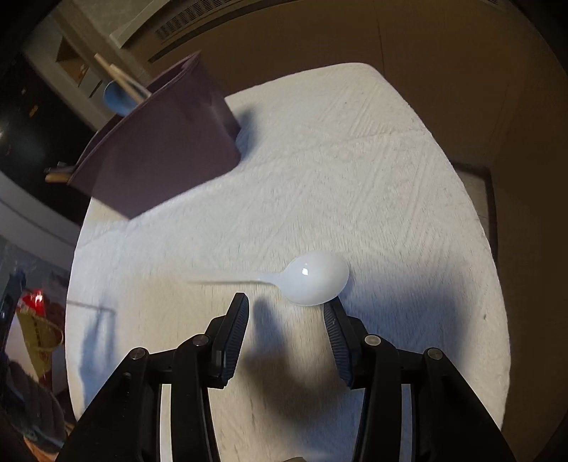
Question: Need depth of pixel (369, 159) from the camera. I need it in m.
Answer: 0.157 metres

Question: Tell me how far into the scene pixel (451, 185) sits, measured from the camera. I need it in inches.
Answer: 5.0 inches

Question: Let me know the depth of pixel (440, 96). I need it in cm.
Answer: 38.4 centimetres

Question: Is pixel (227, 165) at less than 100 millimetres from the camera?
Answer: no

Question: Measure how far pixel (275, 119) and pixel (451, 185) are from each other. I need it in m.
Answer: 0.184 metres

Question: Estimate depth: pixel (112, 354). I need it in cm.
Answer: 17.2 centimetres

